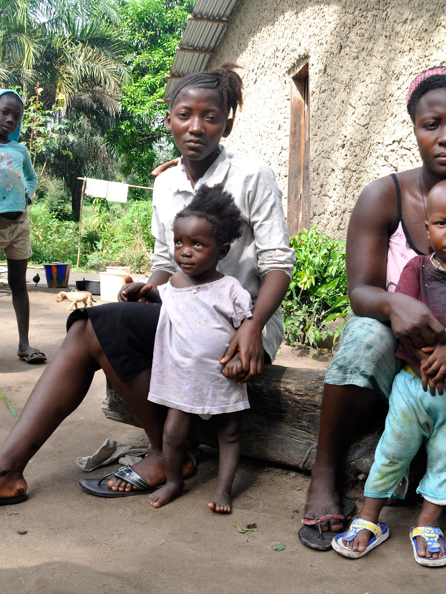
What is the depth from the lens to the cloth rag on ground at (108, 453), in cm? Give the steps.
Edges: (75, 459), (150, 447)
Real size across the view ≈ 33.1 cm
Size in pixels = √((150 - 75)² + (459 - 447)²) = 76 px
Focal length ≈ 550 px
Depth = focal length · real size / size in pixels = 550 · 33.1 / 76 = 239.5 cm
